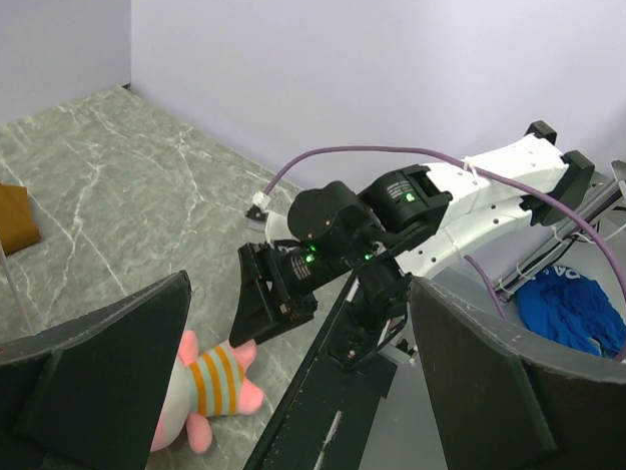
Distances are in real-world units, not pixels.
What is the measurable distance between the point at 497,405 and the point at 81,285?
0.618 m

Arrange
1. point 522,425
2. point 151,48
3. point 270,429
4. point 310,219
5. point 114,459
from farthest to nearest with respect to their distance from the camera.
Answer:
point 151,48 > point 270,429 > point 310,219 > point 114,459 > point 522,425

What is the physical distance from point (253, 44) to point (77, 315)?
1.944 feet

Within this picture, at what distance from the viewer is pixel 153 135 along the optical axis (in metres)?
0.849

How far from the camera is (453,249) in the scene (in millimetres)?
547

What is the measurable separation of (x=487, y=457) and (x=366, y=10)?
28.87 inches

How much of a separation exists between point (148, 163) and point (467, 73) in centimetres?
61.8

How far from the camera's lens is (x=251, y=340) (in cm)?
50.0

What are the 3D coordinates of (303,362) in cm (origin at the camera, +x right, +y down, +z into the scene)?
(-1.4, 19.4, 59.8)

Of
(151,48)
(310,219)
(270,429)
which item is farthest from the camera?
(151,48)

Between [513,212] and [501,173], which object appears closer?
[501,173]

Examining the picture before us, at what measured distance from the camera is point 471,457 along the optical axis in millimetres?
90

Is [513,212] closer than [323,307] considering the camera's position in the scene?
Yes

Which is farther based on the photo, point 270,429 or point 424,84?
point 424,84

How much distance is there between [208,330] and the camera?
22.94 inches

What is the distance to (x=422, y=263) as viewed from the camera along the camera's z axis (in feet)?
1.817

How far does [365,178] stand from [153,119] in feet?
1.628

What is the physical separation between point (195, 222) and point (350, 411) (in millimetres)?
416

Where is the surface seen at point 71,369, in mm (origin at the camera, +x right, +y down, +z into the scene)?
(-49, 27, 78)

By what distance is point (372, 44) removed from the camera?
698mm

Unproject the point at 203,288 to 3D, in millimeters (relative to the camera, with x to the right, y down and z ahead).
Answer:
(-175, 85, 630)

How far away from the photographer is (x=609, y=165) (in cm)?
64.8

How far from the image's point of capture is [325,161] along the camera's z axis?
0.876 metres
